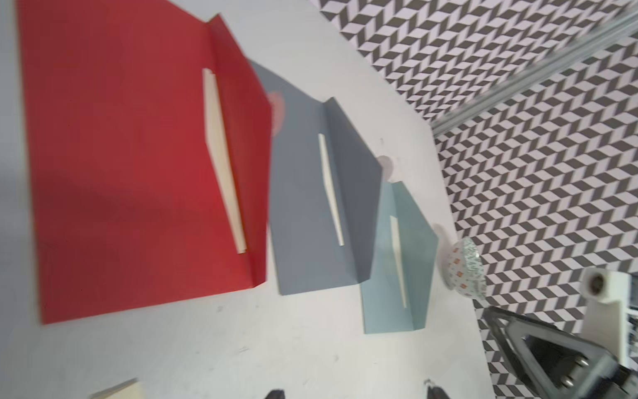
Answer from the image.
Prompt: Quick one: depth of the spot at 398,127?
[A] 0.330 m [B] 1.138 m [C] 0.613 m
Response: C

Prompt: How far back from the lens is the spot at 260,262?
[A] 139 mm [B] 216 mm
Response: B

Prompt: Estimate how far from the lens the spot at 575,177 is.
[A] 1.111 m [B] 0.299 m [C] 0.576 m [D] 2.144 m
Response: C

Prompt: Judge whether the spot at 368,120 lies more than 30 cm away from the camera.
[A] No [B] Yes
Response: B

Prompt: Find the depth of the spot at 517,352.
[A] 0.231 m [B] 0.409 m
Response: A

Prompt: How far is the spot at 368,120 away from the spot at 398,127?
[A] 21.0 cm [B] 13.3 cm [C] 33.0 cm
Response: B

